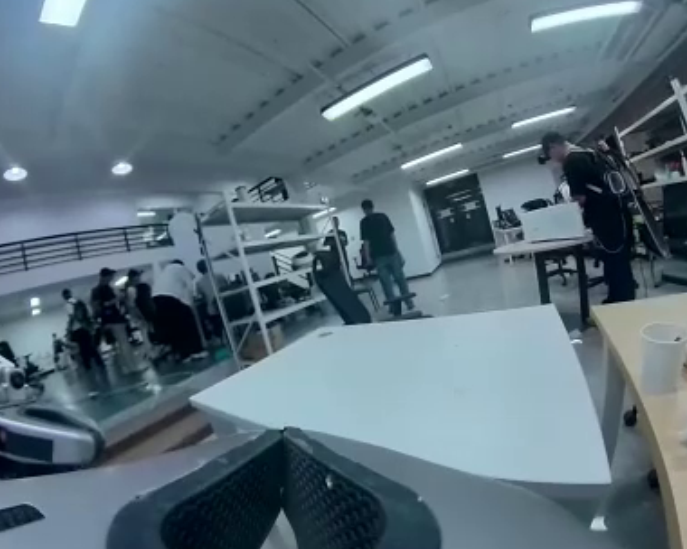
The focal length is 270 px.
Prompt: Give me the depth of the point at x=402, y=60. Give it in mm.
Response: 2565mm

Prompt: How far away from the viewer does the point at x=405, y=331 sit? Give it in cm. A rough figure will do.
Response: 79cm

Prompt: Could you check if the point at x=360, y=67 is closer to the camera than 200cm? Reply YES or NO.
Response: NO

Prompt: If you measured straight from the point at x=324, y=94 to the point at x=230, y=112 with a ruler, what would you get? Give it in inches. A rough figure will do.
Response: 43in

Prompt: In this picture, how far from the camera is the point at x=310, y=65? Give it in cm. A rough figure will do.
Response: 226cm

